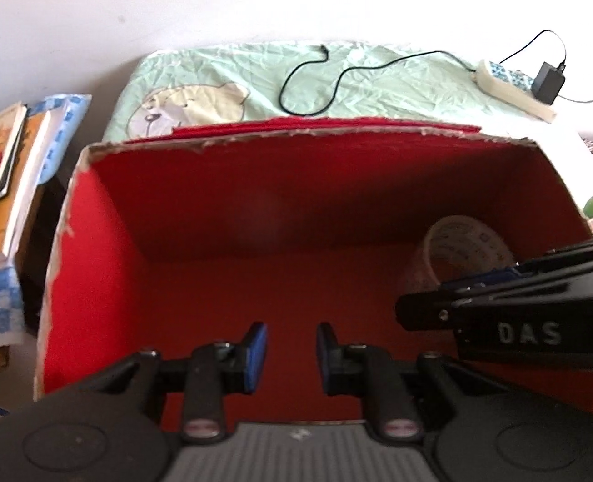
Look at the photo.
Quick sanity check: the open red cardboard box @ (184, 218) more than 10 centimetres out from the camera? -> yep
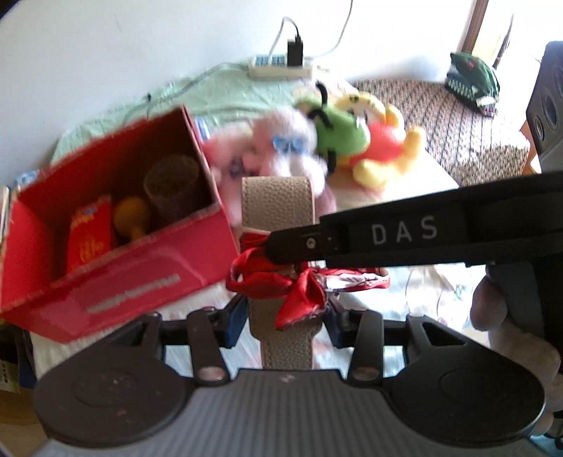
Quick sanity check: the spot at pixel (357, 151) more than 17 centimetres out from the camera? -> yep
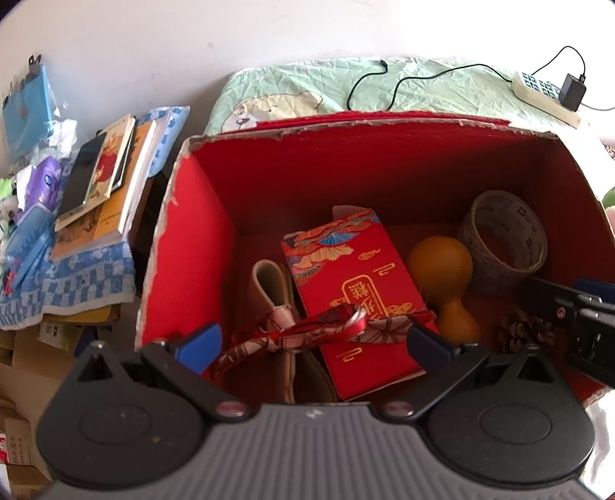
Quick sanity check: the dark phone @ (81, 177) more than 76 centimetres out from the camera? -> nope
